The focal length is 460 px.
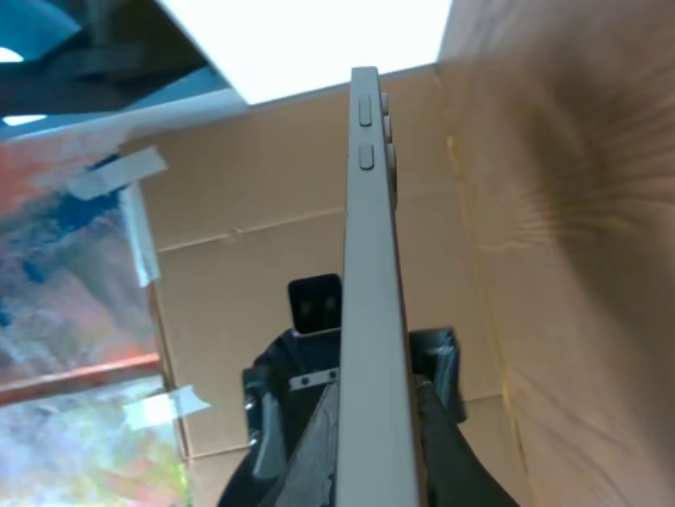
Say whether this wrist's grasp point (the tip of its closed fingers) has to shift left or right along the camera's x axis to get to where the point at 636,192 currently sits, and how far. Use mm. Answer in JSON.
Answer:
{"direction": "right", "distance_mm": 186}

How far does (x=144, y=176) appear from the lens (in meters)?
0.85

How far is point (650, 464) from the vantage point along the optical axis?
33.5 centimetres

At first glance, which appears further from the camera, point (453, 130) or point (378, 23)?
point (453, 130)

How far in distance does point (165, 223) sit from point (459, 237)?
0.53m

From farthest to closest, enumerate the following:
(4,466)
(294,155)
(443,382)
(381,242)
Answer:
1. (4,466)
2. (294,155)
3. (443,382)
4. (381,242)

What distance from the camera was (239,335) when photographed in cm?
83.9

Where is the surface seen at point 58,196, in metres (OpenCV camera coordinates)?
(-0.514, -0.105, 0.867)

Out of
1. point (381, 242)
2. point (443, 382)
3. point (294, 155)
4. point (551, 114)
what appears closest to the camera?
point (381, 242)

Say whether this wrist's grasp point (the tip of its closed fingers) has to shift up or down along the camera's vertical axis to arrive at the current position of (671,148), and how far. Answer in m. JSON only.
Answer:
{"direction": "up", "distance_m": 0.092}

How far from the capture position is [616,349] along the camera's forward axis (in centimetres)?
35.1

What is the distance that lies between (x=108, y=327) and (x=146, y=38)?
512 mm

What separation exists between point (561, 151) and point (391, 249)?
1.115 ft

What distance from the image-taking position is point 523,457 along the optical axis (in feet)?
2.50

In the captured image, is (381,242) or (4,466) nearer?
(381,242)

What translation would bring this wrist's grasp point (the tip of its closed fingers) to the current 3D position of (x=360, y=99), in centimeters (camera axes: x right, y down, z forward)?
(0.2, -8.3, 4.9)

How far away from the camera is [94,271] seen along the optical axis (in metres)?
0.87

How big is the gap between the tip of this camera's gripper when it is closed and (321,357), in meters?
0.29

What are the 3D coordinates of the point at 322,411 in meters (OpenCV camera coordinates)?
(-0.002, 0.028, 0.082)

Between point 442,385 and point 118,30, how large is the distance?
64.7 cm

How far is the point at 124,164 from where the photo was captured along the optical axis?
0.85 m

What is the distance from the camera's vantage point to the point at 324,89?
804 mm

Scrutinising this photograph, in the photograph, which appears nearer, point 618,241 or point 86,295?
point 618,241

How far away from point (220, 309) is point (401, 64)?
0.54 meters

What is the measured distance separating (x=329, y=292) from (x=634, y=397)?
249 mm

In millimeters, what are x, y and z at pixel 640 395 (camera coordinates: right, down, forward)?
(228, 107, 328)

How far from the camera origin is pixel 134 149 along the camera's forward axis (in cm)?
84.6
